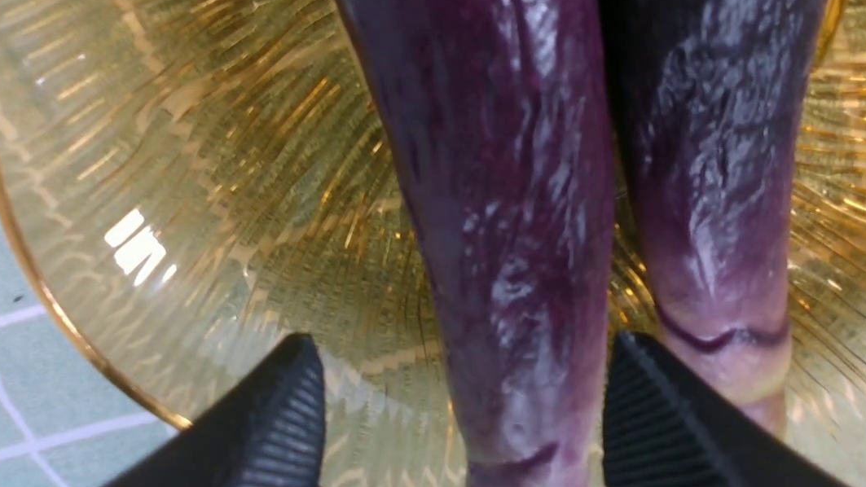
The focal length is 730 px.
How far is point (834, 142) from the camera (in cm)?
15.3
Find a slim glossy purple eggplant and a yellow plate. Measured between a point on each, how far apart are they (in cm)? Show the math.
Slim glossy purple eggplant: pixel (486, 186), depth: about 11.8 cm
Yellow plate: pixel (142, 72), depth: about 15.9 cm
Difference across the image: about 7.7 cm
Depth difference = 15.9 - 11.8 = 4.1 cm
Total distance = sqrt(difference across the image^2 + depth difference^2) = sqrt(7.7^2 + 4.1^2) = 8.7 cm
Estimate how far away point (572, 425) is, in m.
0.14
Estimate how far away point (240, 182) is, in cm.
17.3
